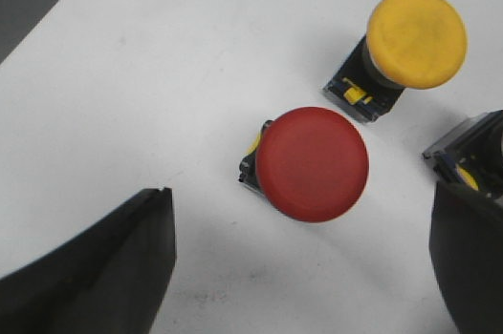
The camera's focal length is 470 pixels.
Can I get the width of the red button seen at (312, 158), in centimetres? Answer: 3.8 centimetres wide.
